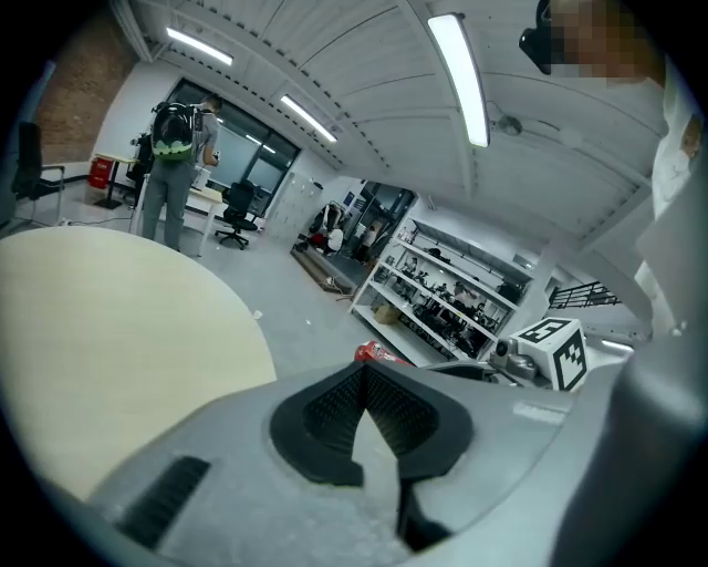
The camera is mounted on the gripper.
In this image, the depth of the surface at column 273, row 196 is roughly 4.05 m.
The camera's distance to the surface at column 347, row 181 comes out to 4.99 m.
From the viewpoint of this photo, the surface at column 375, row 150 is 2.86 m away.
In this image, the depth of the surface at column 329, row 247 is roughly 4.89 m.
